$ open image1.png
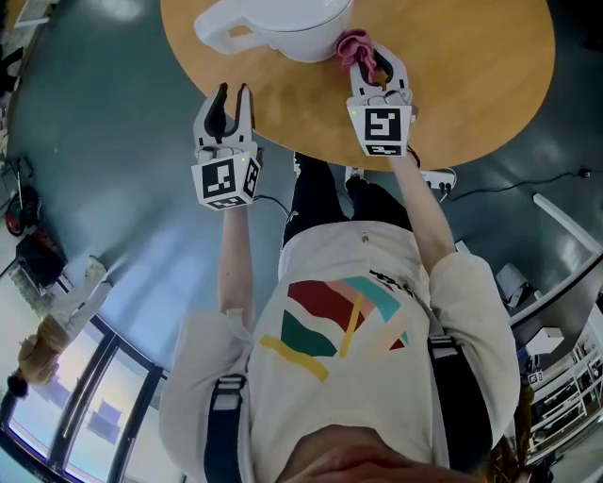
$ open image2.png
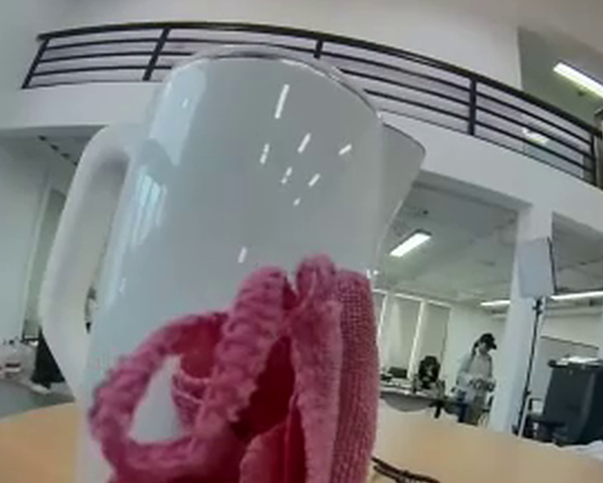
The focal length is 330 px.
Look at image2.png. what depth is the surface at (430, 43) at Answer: 3.35 meters.
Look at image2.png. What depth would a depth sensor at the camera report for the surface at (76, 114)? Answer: It's about 2.87 meters away.
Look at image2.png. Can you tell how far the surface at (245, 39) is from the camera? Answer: It's roughly 3.22 meters from the lens.
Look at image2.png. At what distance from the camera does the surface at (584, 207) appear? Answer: 2.71 meters, roughly.
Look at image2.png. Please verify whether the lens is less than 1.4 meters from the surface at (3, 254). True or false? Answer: false
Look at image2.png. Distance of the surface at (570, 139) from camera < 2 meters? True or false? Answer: false
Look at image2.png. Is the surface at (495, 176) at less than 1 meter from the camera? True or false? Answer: false
